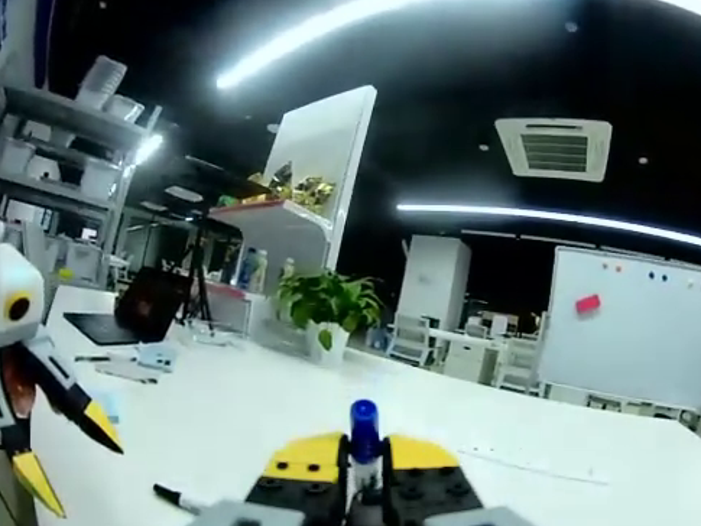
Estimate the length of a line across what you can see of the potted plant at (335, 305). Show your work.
True span ≈ 29.7 cm
Edges: (299, 327), (371, 285)
Span in pixels = √((371 - 299)² + (327 - 285)²) = 83 px
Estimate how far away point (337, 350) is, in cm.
100.3
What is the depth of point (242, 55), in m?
1.966
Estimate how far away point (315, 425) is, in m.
0.478
